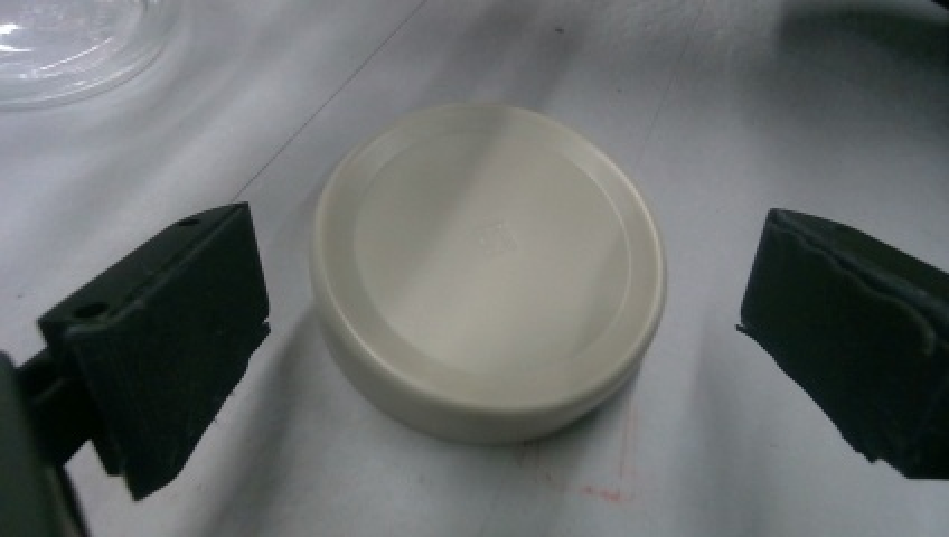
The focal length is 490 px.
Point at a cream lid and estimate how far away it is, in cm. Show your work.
Position in the image: (489, 262)
Edge pixels: (314, 272), (663, 272)
Size in the image = 663 − 314 = 349 px
True size ≈ 7.7 cm
Depth = focal length × true size ÷ size in the image = 490 × 7.7 ÷ 349 = 10.8 cm
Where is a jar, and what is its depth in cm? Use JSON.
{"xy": [68, 43], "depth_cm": 14.1}
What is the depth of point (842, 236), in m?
0.075
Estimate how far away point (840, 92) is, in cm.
19.0
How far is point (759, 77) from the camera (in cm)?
18.6
